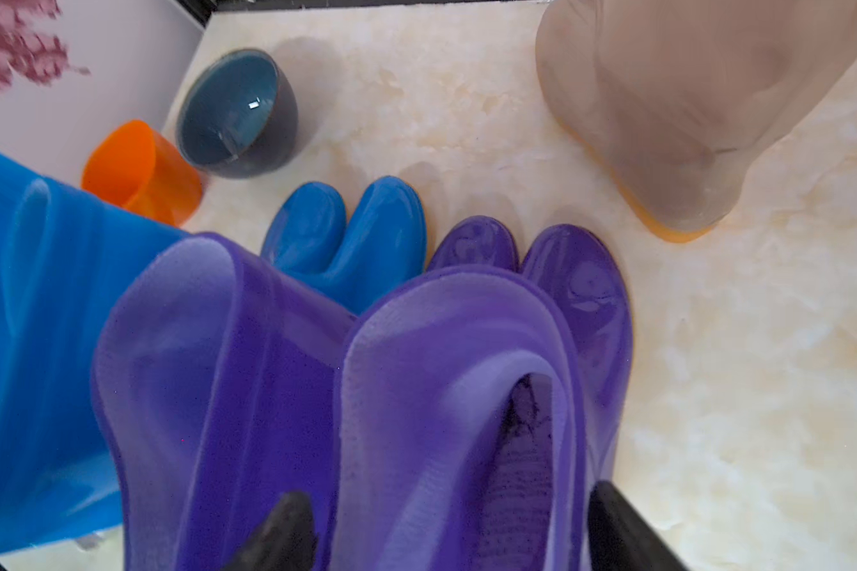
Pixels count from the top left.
How far to the left or right of where the gripper is pointing is the blue boots at pixel (348, 250)?
In the left-right direction, the blue boots at pixel (348, 250) is displaced from the claw by 87 mm left.
If we only count the gripper's forward direction, how far is the blue boots at pixel (348, 250) from the fingertips?
Projected onto the approach axis, the distance from the fingertips to the blue boots at pixel (348, 250) comes to 264 mm.
